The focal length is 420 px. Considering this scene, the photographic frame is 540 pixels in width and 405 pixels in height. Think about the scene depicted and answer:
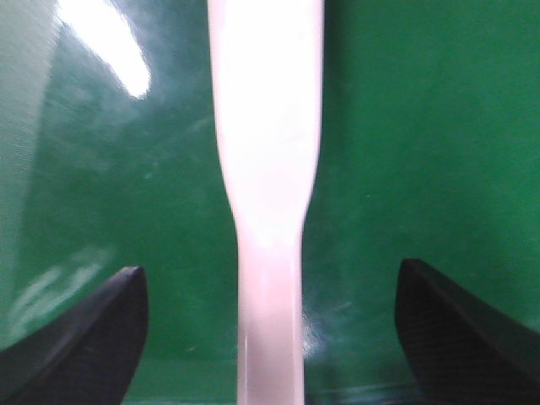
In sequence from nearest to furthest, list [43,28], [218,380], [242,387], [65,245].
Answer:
1. [242,387]
2. [43,28]
3. [65,245]
4. [218,380]

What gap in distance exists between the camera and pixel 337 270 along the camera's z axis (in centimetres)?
22.4

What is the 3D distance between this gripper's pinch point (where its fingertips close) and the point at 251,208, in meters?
0.042

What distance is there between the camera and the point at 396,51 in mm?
201

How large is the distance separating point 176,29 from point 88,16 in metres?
0.039

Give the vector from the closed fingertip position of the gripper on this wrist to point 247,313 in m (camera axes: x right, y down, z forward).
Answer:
(-0.008, 0.017, 0.036)

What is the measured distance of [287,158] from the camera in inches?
5.93

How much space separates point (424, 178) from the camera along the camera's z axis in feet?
0.708

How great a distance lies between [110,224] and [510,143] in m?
0.207

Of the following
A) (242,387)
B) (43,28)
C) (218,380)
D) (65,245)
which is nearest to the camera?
(242,387)

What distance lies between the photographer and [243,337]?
0.157 m

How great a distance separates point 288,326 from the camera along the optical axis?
157 millimetres

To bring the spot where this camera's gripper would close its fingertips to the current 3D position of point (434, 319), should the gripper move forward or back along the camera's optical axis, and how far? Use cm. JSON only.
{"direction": "back", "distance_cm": 2.3}

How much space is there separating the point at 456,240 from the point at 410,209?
0.033m

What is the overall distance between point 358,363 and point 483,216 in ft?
0.351

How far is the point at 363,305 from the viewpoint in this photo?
0.230 meters

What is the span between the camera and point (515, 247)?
0.751 ft

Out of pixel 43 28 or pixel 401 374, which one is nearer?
pixel 43 28

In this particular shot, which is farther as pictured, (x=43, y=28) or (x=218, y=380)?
(x=218, y=380)

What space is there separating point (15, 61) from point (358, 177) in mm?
170

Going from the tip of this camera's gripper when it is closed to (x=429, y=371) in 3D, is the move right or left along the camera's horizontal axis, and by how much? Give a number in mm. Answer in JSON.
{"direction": "right", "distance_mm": 38}

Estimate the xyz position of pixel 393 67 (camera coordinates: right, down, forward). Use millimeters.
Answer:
(60, -59, 203)

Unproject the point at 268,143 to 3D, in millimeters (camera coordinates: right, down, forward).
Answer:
(0, -16, 149)

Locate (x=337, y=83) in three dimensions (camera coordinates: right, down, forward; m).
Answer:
(0.033, -0.051, 0.203)

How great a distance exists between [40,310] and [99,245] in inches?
1.87

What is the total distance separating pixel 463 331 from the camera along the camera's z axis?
0.084 metres

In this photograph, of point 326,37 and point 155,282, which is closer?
point 326,37
